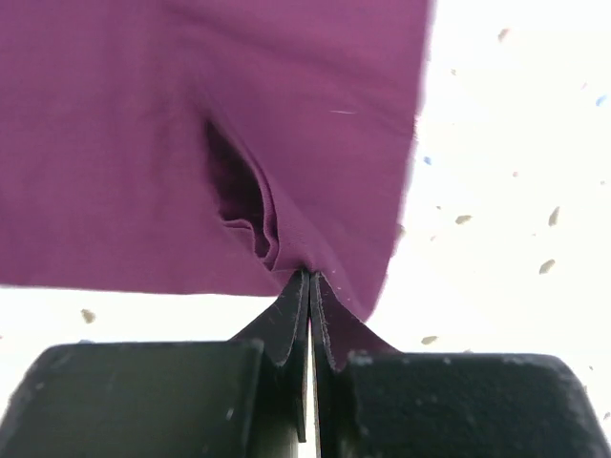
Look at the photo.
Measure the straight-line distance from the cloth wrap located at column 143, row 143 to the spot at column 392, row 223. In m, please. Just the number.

0.180

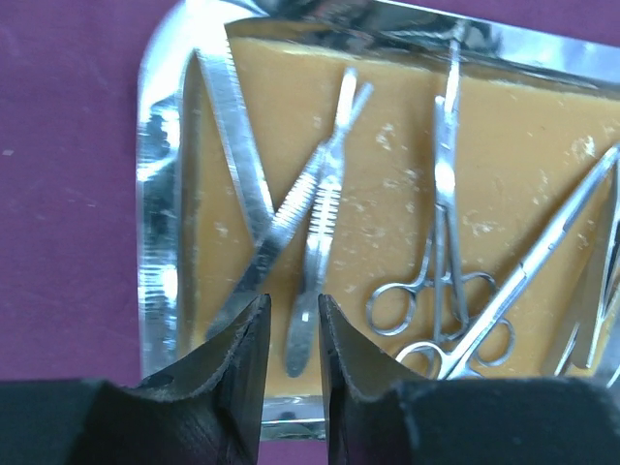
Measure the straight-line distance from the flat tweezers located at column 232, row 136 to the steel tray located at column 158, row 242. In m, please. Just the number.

0.049

